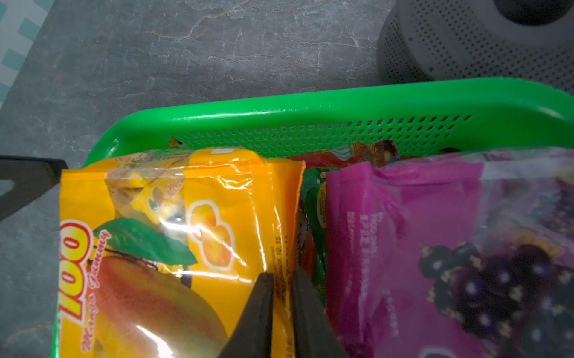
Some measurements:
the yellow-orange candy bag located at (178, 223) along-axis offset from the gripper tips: 1.9 centimeters.
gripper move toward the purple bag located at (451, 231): 7.0 centimeters to the right, 3.0 centimeters up and 0.3 centimeters forward.
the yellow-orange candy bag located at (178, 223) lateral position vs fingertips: 5.5 centimeters to the left.
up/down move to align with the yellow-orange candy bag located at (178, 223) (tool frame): 2.0 centimeters up.
